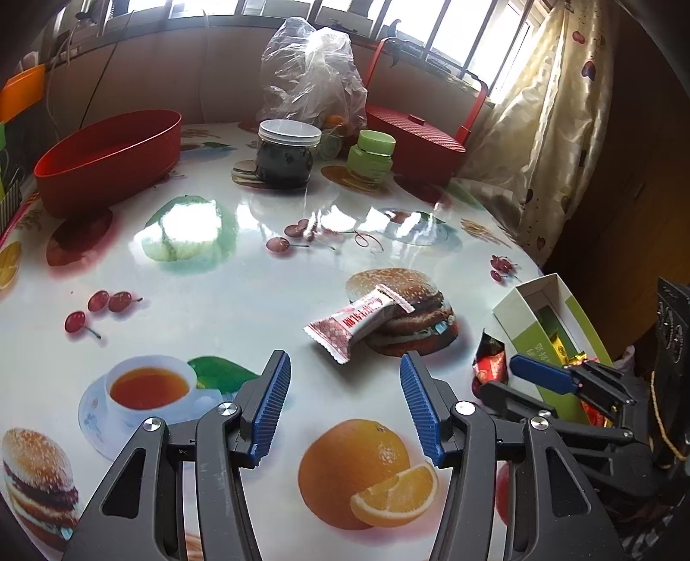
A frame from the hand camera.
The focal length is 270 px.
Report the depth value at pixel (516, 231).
58.9 cm
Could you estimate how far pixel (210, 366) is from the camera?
13.2 cm
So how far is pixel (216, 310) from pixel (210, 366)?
3.8 cm
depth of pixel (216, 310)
15.5 cm
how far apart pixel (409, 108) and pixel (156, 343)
64.7 cm
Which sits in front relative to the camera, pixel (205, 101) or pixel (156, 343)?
pixel (156, 343)
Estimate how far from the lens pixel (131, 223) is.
17.6 cm
